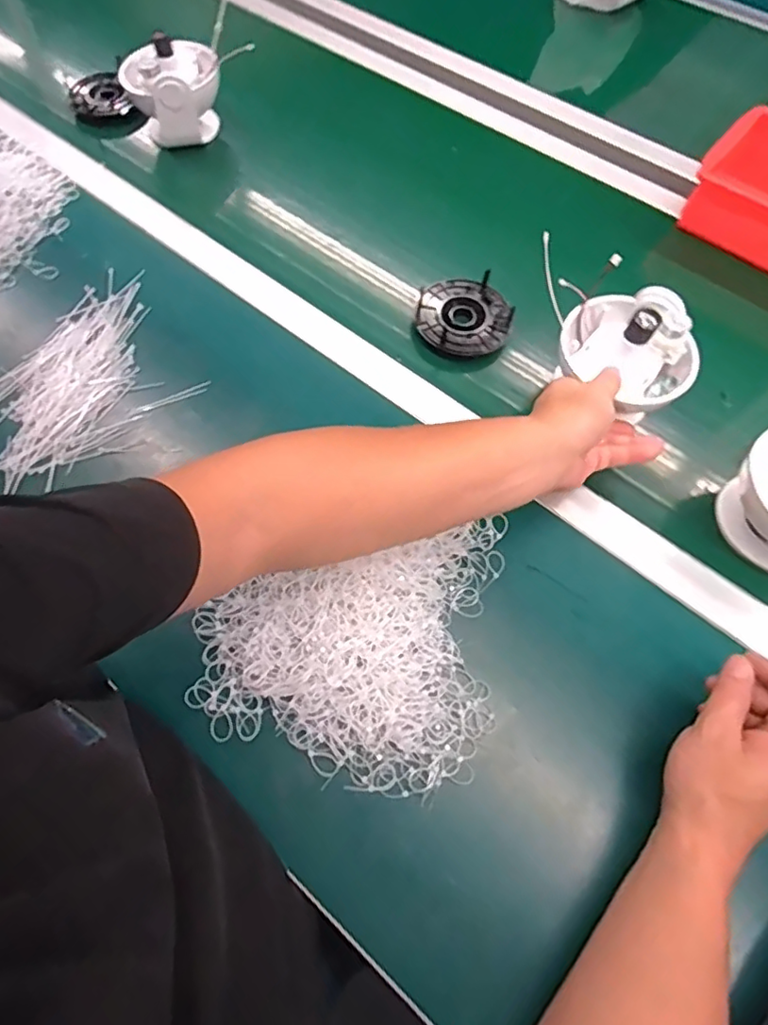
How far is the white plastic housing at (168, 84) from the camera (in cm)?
73.4
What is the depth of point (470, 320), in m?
0.595
